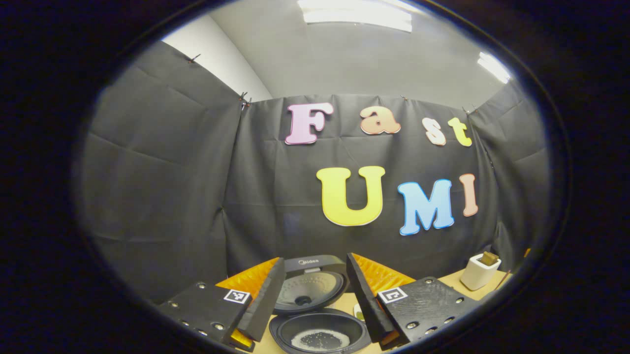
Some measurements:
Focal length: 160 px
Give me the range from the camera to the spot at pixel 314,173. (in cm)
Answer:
80.1 cm.
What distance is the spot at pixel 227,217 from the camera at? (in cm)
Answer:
75.4 cm.
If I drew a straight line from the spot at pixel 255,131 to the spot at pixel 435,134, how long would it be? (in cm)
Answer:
121.2 cm.
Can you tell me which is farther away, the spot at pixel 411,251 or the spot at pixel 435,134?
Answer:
The spot at pixel 435,134.
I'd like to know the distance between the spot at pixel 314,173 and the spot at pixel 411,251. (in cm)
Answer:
71.7 cm.
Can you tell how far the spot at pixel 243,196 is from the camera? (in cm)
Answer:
78.5 cm.
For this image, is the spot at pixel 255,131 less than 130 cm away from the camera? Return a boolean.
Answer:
True
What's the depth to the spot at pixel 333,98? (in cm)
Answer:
97.4 cm.
